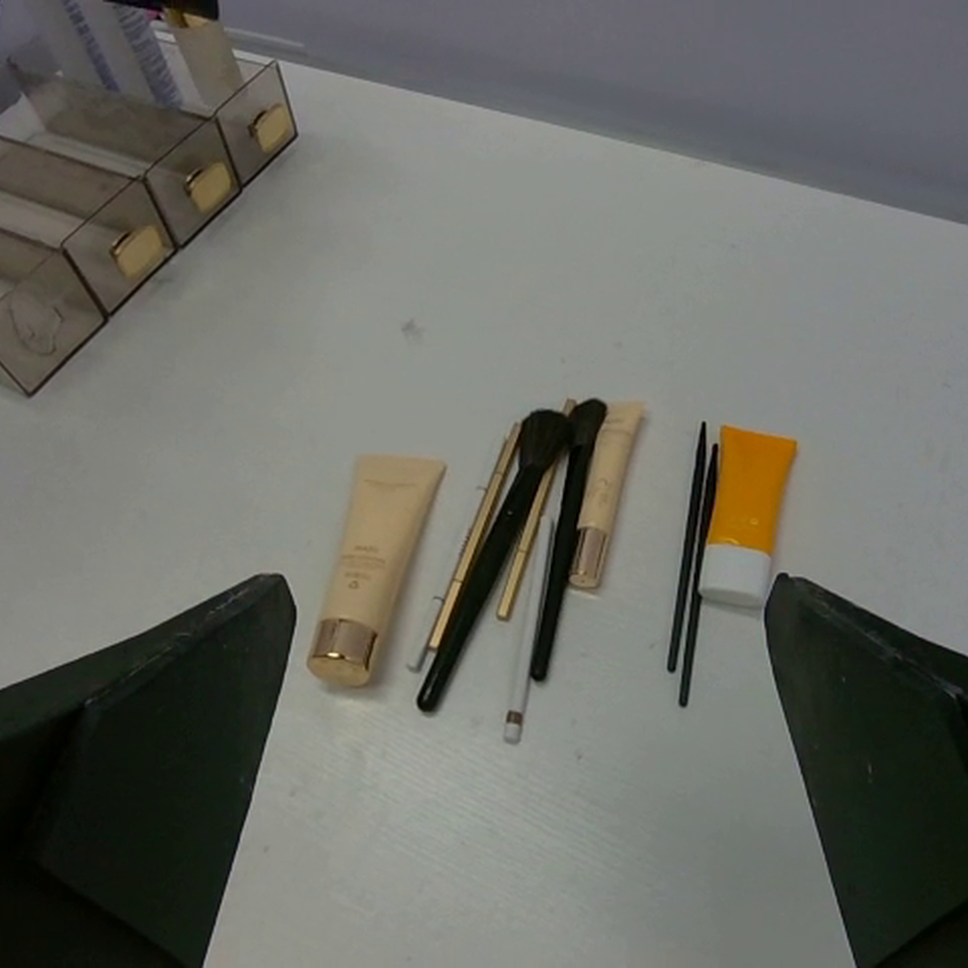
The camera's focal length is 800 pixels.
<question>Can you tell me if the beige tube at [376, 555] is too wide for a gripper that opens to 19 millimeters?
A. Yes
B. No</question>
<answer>A.</answer>
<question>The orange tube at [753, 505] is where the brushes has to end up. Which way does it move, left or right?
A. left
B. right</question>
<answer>B.</answer>
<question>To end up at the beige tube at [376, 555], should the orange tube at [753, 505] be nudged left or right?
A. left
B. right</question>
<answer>A.</answer>
